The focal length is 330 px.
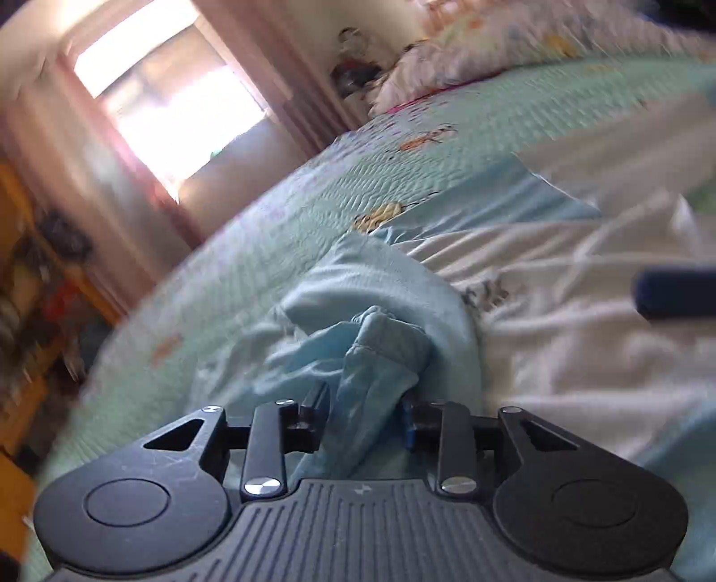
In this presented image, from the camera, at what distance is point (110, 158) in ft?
5.084

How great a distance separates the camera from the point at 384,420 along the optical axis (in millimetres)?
136

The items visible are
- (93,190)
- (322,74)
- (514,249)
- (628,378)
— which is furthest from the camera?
(322,74)

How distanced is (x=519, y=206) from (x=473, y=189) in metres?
0.082

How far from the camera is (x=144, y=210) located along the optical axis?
174.7cm

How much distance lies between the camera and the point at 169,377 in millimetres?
409

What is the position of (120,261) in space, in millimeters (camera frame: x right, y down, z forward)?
(-1549, -314, 1721)

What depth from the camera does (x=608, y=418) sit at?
0.094m

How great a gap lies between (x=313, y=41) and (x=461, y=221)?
239.7cm

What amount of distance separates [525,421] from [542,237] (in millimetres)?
156

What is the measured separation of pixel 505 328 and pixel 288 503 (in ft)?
0.459

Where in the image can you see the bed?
(439, 148)

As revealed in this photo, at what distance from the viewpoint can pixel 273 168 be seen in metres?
2.082

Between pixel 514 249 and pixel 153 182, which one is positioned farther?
pixel 153 182

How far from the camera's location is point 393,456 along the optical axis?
5.14 inches

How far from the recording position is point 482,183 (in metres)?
0.311

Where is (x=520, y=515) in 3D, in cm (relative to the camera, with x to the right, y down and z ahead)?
(2.9, 3.8, 4.9)

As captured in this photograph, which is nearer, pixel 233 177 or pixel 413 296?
pixel 413 296

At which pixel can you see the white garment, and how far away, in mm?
(560, 323), 142 mm
